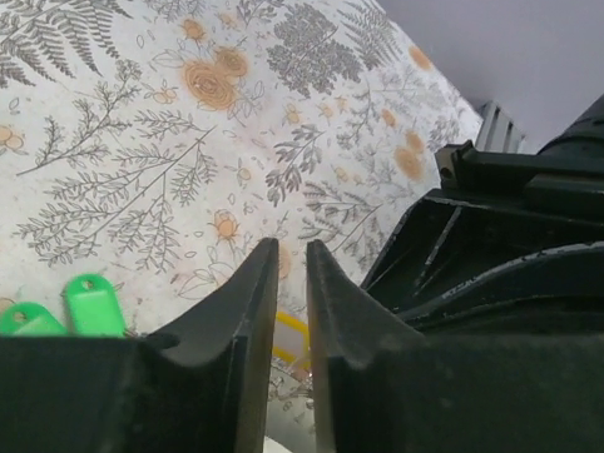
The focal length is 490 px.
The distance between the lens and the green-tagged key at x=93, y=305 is 23 cm.
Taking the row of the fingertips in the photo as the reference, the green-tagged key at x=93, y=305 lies below it.
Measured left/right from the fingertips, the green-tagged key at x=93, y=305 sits 9 cm to the left.
